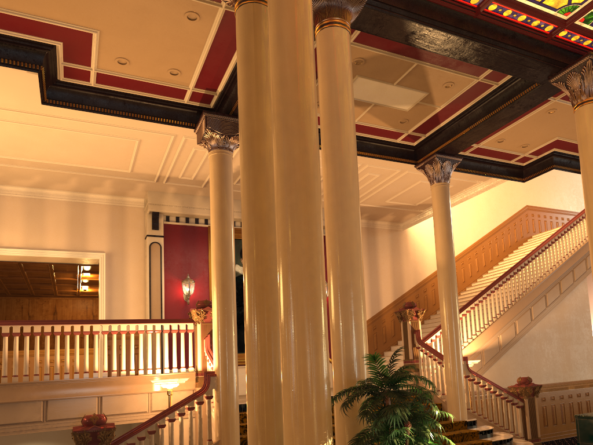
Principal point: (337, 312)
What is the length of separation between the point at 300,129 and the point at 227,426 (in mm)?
4720

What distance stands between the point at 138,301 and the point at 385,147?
655 centimetres

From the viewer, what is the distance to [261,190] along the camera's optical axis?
14.3 ft

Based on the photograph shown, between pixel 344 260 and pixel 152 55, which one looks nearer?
pixel 344 260

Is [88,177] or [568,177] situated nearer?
[88,177]

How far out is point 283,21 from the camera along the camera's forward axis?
3.75m

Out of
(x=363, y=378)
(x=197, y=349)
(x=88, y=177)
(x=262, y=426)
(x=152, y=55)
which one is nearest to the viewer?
(x=262, y=426)

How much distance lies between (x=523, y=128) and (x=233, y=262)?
19.4 feet

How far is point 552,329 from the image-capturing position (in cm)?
1249

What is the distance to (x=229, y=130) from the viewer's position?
24.8 ft

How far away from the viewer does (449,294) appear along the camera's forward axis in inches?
367

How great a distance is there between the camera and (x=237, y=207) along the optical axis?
40.7 feet

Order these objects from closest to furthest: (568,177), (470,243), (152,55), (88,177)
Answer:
(152,55)
(88,177)
(470,243)
(568,177)

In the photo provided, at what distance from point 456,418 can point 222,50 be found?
6975mm

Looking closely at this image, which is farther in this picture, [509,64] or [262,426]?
[509,64]

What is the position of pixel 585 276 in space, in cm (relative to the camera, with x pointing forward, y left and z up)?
(1330, -658, 96)

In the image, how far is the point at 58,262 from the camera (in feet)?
37.6

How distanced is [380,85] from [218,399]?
5211 millimetres

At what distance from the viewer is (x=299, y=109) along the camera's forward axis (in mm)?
3669

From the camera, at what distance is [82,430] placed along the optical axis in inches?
246

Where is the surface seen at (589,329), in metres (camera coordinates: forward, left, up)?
(13.13, -6.62, -0.46)

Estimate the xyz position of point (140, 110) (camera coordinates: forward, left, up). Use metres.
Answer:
(7.55, 2.98, 3.02)

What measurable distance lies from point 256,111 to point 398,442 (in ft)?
10.1
